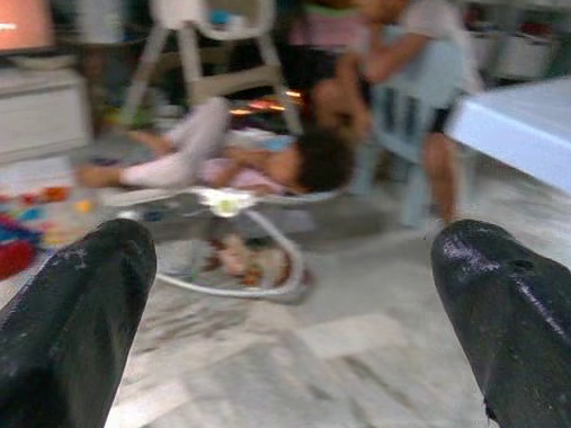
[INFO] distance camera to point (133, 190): 1173 millimetres.
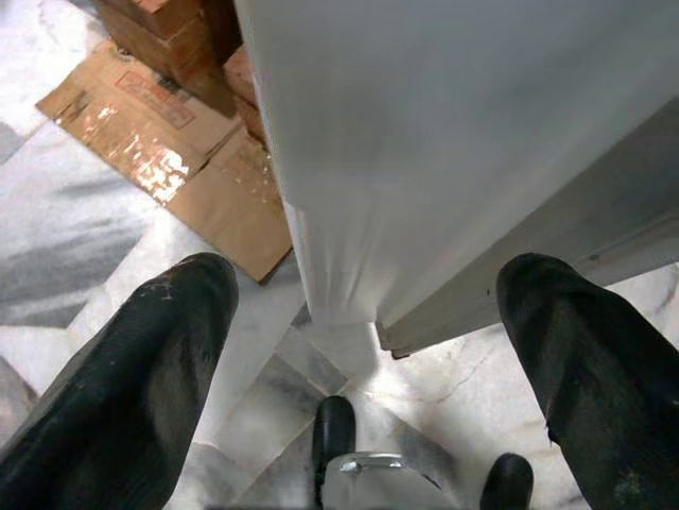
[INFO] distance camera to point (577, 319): 73 millimetres.
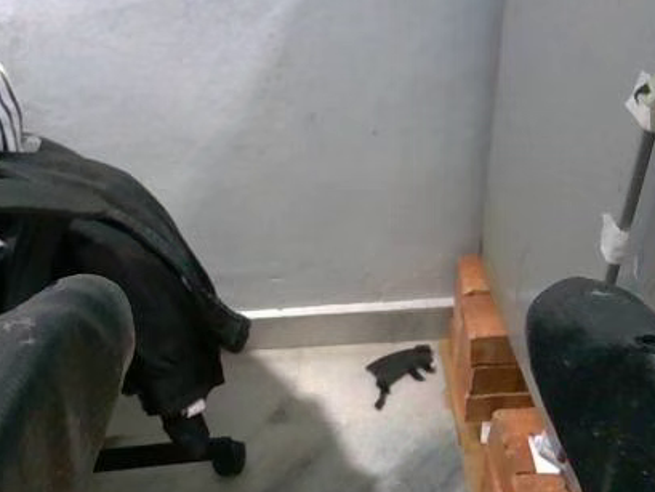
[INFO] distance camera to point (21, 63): 874 millimetres.
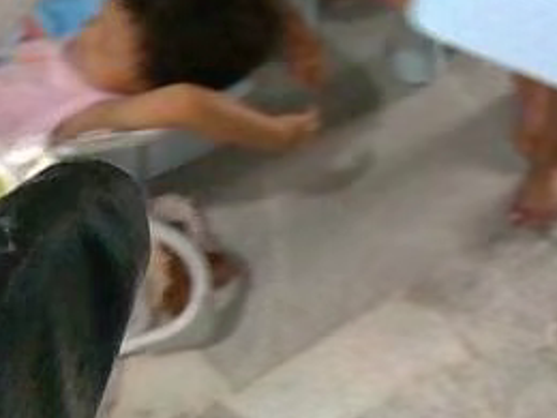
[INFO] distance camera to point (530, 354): 1022 millimetres.
